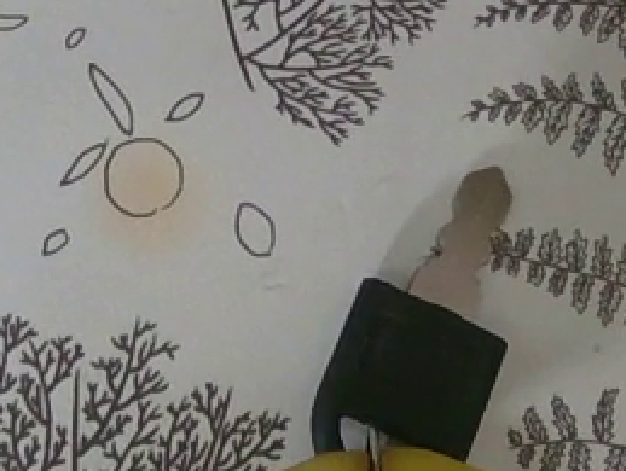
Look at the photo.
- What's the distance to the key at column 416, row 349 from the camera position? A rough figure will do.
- roughly 10 cm
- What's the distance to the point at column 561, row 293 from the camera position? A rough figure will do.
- roughly 11 cm
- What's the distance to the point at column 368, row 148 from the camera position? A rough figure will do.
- roughly 11 cm
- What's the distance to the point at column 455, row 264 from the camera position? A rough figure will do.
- roughly 11 cm
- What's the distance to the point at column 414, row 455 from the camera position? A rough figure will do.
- roughly 9 cm
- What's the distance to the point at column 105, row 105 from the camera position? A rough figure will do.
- roughly 11 cm
